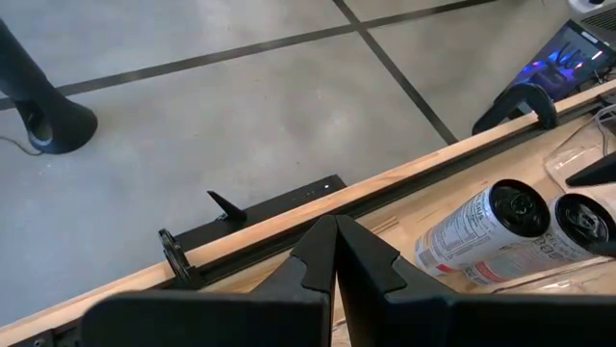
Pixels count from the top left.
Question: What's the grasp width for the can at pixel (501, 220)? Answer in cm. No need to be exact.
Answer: 5

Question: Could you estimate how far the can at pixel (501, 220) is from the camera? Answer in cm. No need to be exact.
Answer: 26

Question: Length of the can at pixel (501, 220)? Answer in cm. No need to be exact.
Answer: 15

